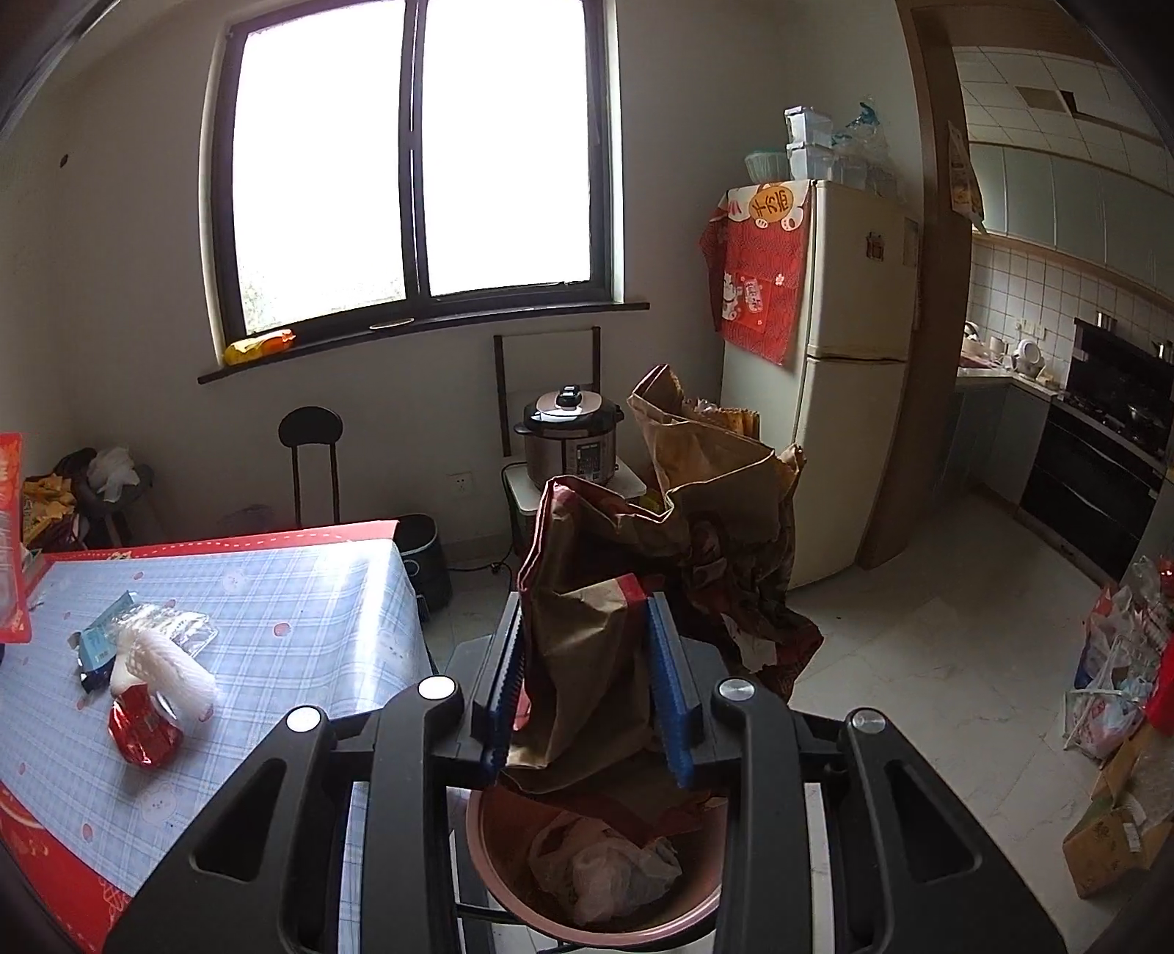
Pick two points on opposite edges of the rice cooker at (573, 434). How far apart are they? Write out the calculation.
Actual size ≈ 25.1 cm
Edges: (524, 438), (614, 432)
Apparent size = sqrt((614 - 524)^2 + (438 - 432)^2) = 90 px
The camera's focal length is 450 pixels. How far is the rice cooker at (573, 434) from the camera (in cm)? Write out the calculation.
Distance from the camera = focal length * actual size / apparent size = 450 * 25.1 / 90 = 125.5 cm
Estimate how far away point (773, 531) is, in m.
0.139
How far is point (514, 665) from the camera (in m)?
0.091
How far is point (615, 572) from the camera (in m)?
0.126
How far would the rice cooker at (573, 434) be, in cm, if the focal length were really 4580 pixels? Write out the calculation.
Distance from the camera = focal length * actual size / apparent size = 4580 * 25.1 / 90 = 1277.3 cm
